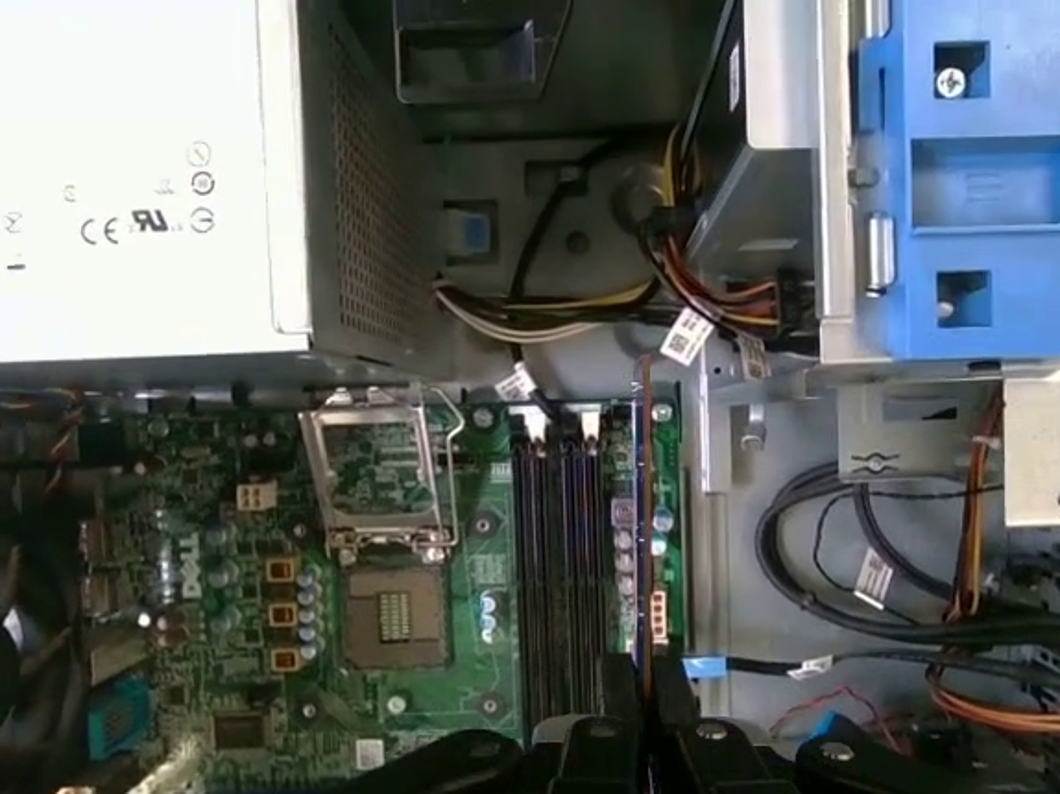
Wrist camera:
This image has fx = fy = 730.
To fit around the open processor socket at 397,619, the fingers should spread 4.1 cm.
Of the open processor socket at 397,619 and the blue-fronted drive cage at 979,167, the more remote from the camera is the open processor socket.
